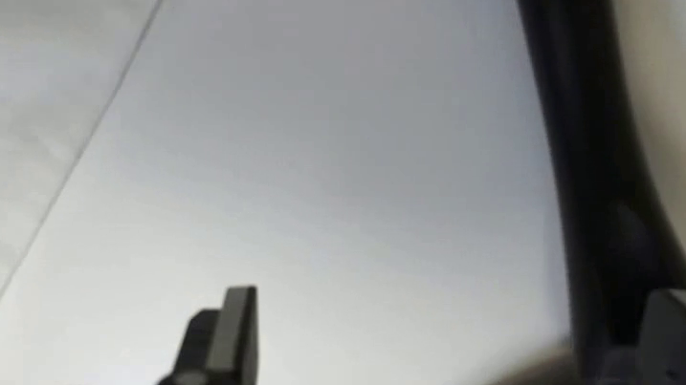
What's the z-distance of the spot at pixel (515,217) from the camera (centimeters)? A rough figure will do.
25
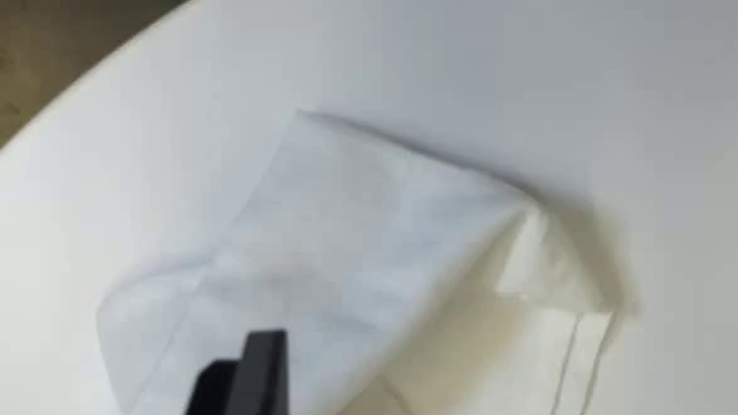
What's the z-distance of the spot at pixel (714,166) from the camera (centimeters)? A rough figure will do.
39
